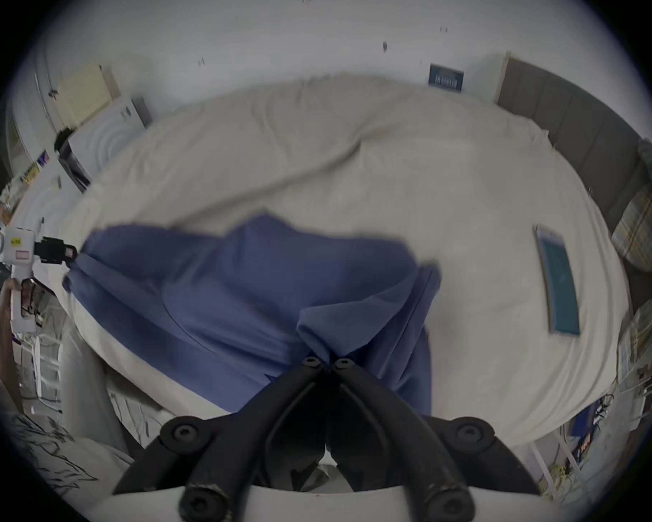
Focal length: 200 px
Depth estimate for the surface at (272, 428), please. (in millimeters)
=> 47 millimeters
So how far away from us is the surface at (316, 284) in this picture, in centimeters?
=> 17.2 centimeters
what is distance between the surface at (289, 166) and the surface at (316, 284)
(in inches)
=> 7.8 inches
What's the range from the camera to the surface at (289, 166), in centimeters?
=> 28.0 centimeters
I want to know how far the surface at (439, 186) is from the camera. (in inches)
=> 9.5 inches
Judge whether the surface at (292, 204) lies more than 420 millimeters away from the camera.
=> No
